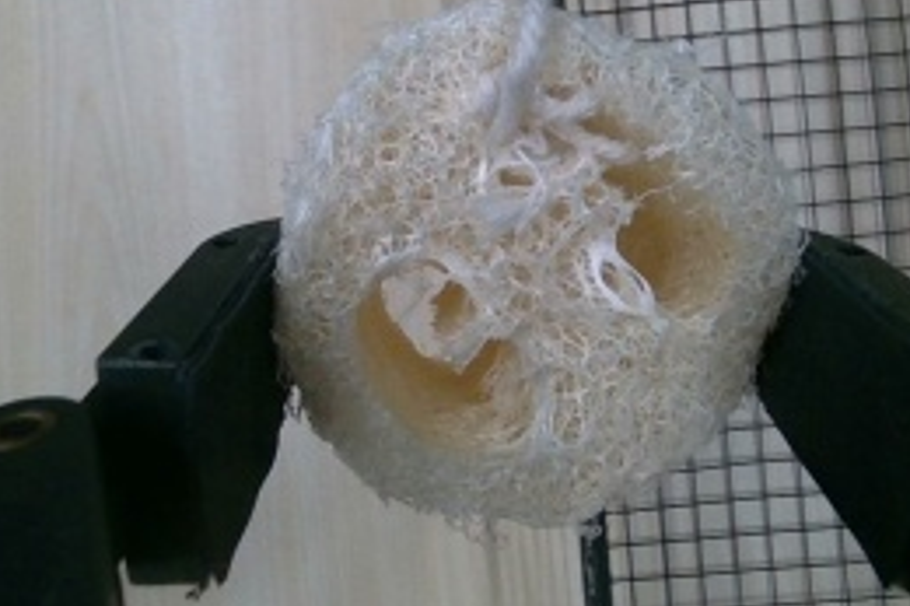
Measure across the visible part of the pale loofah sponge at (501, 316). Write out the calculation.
Physical size ≈ 5.1 cm
Edges: (421, 506), (619, 39)
Size in the image = √((619 − 421)² + (506 − 39)²) = 507 px
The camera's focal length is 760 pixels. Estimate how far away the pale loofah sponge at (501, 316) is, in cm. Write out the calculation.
Depth = focal length × physical size / size in the image = 760 × 5.1 / 507 = 7.6 cm
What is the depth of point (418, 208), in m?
0.071
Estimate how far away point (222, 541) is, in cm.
7.5
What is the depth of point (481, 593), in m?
0.281
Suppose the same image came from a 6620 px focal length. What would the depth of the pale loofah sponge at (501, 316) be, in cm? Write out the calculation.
Depth = focal length × physical size / size in the image = 6620 × 5.1 / 507 = 66.6 cm
